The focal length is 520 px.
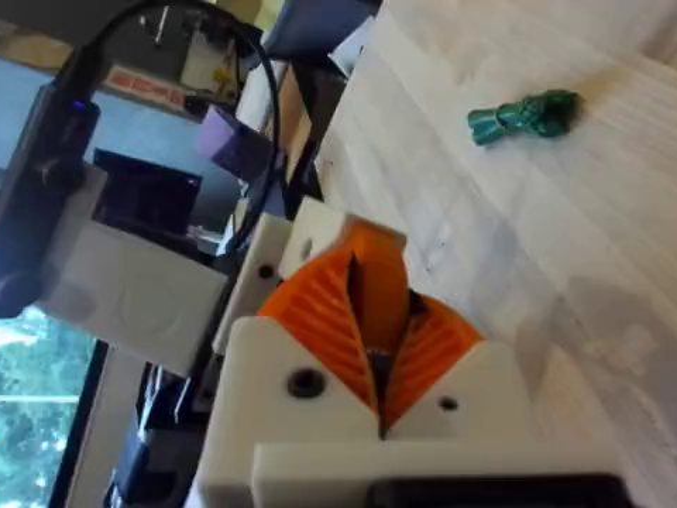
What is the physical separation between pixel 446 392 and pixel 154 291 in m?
0.180

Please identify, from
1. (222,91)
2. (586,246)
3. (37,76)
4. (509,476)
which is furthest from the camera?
(222,91)

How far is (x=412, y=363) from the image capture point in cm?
16.3

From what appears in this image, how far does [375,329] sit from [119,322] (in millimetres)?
161

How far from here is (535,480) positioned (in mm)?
103

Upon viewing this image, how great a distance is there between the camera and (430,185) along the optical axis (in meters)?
0.495

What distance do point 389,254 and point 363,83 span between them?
61.4cm

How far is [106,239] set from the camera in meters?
0.282

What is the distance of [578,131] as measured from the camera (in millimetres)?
328

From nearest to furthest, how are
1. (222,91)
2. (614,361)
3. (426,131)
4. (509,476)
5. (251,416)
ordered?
(509,476) < (251,416) < (614,361) < (426,131) < (222,91)

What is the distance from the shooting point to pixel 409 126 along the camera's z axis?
1.876 ft

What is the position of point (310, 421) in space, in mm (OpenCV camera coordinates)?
(-7, 42, 132)

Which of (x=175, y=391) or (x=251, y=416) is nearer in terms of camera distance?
(x=251, y=416)

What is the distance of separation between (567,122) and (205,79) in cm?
474.4

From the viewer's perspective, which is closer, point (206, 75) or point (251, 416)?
point (251, 416)

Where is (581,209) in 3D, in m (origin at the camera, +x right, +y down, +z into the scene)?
(0.150, -0.027, 0.310)

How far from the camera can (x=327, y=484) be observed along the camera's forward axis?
0.348ft

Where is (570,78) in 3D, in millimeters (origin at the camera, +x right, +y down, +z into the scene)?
(161, -122, 347)

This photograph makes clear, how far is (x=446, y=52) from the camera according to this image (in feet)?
1.748

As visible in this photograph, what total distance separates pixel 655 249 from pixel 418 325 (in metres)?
0.162

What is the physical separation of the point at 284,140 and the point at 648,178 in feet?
4.578

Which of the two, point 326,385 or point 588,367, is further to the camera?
point 588,367

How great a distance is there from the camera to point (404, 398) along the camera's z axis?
0.493ft
